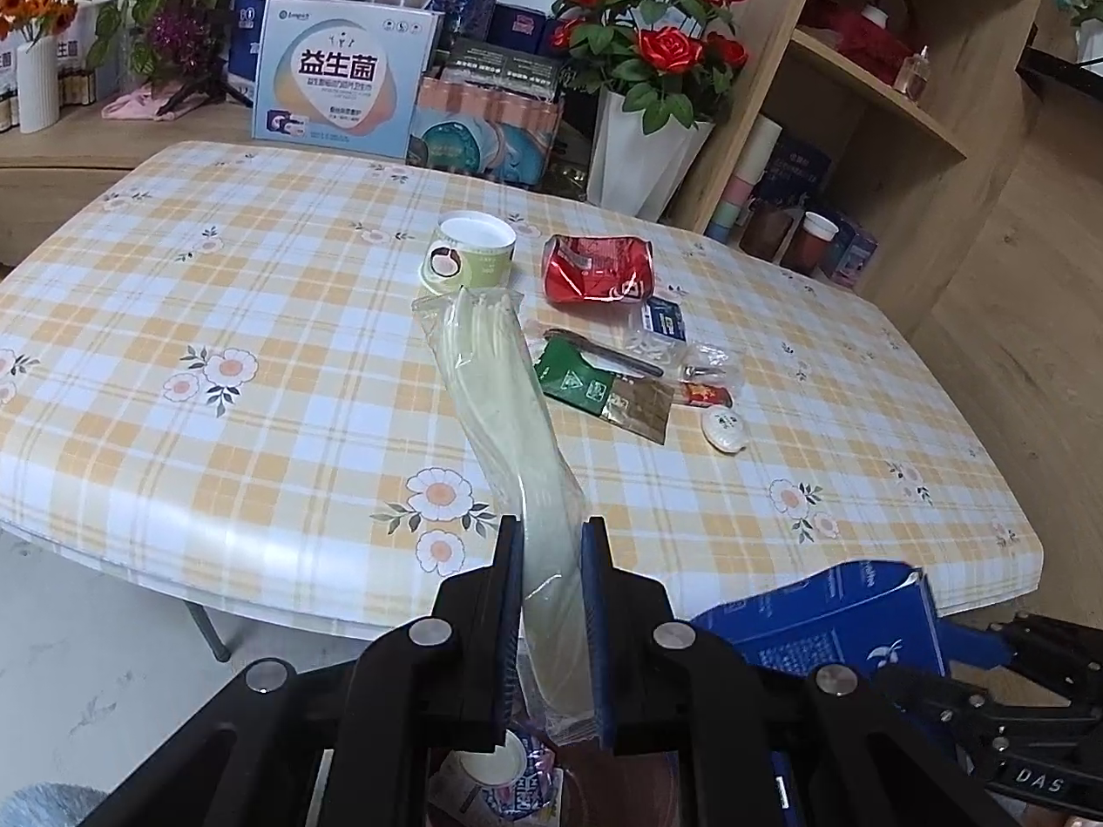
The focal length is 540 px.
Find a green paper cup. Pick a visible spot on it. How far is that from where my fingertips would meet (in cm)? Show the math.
Where the fingertips would meet: pixel (547, 532), depth ≈ 13.1 cm
Green paper cup: pixel (468, 251), depth ≈ 42.8 cm
Ahead = object depth - fingertip depth = 42.8 - 13.1 = 29.7 cm
Right of the fingertips ≈ -6.6 cm
Down from the fingertips ≈ -15.1 cm
Straight-line distance = √(ahead² + right² + down²) = √(29.7² + (-6.6)² + (-15.1)²) = 34.0 cm
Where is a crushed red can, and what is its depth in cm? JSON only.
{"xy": [597, 268], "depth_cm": 48.5}
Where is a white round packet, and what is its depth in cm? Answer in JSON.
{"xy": [722, 431], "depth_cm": 40.5}
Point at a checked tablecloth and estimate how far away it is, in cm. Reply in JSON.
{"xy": [206, 302], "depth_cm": 35.8}
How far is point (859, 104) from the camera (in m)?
0.893
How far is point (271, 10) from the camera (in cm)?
56.1
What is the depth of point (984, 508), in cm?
47.9
